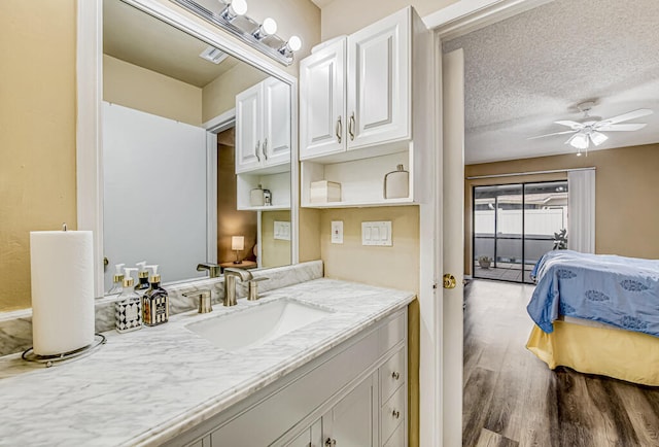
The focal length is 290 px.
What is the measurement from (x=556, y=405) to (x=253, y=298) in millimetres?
2152

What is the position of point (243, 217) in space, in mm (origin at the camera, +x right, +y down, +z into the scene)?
(-410, -27, 1397)

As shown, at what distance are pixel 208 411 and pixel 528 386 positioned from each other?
2.50 metres

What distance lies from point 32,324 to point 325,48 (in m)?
1.51

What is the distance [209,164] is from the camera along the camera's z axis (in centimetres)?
125

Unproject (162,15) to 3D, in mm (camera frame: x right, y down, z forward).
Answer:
(-602, -746, 1055)

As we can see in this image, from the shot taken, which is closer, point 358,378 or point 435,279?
point 358,378

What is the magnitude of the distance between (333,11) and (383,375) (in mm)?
1907

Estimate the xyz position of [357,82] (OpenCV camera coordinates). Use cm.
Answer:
(13, -63, 132)

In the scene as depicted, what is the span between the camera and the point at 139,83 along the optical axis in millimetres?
1032

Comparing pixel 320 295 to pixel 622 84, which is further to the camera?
pixel 622 84

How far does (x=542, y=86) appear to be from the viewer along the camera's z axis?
8.63 ft

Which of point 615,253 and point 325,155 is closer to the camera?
point 325,155

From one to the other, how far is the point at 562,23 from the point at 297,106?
1710 millimetres

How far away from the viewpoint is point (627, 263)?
2.84m

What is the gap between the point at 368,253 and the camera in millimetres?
1580

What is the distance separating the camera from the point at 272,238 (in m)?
1.53

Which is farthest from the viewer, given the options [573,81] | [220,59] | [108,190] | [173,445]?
[573,81]

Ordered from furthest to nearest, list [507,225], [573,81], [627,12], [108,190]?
[507,225]
[573,81]
[627,12]
[108,190]

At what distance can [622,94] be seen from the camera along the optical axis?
2.76m

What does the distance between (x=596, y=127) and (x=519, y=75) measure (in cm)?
146

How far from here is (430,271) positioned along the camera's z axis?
1.36 m

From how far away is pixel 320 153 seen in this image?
147 cm
